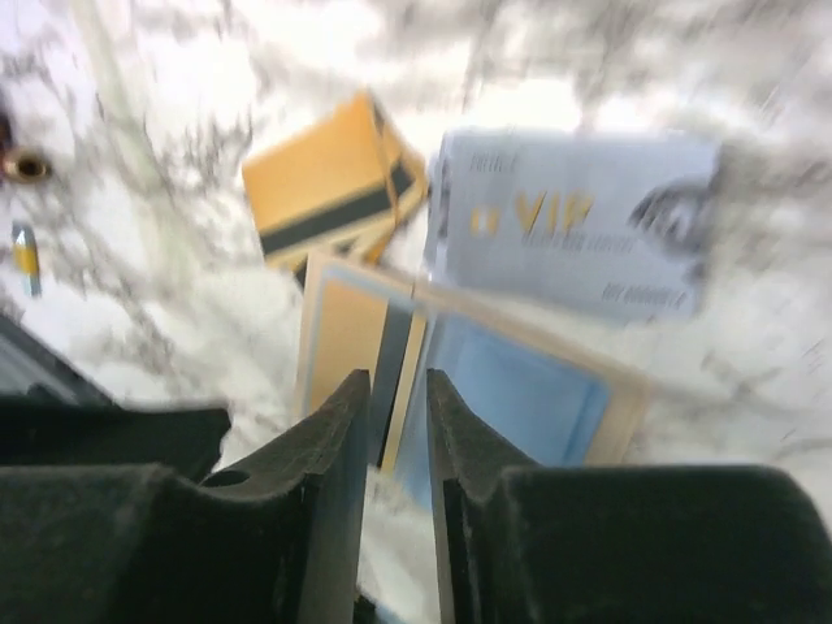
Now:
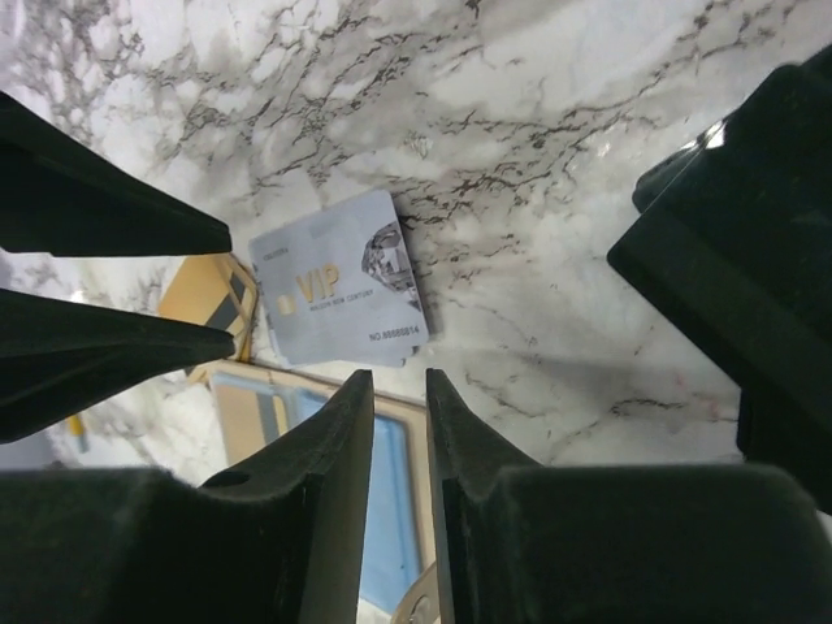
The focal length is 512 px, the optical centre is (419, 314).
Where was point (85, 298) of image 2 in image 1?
[97, 120]
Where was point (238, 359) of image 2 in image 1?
[364, 257]
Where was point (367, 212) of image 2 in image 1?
[670, 155]
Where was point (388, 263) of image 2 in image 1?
[676, 218]
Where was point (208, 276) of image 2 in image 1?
[358, 153]
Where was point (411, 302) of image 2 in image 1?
[687, 267]
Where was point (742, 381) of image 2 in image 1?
out of view
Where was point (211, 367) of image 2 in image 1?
[319, 256]
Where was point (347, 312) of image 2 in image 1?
[582, 253]
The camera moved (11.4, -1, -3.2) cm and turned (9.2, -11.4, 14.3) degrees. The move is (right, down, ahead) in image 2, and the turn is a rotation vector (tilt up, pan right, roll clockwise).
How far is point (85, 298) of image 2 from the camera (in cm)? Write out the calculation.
Same point in image 1: (97, 120)
Lens distortion: small
With the camera's turn undone = (97, 120) rotated by (-9.2, 11.4, -14.3) degrees = (209, 284)
Shift in x = 209 − 85 = 124 px
Pixels from centre = 209 − 419 = -210 px
Depth = (focal length × move right − pixels from centre × move ahead) ÷ shift = (512 × 11.4 − (-210) × (-3.2)) ÷ 124 = (5836.8 − 672) ÷ 124 = 5164.8 ÷ 124 = 41.7 cm
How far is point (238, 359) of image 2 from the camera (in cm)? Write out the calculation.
Same point in image 1: (364, 257)
Lens distortion: small
With the camera's turn undone = (364, 257) rotated by (-9.2, 11.4, -14.3) degrees = (463, 342)
Shift in x = 463 − 238 = 225 px
Pixels from centre = 463 − 419 = 44 px
Depth = (focal length × move right − pixels from centre × move ahead) ÷ shift = (512 × 11.4 − 44 × (-3.2)) ÷ 225 = (5836.8 − (-140.8)) ÷ 225 = 5977.6 ÷ 225 = 26.6 cm
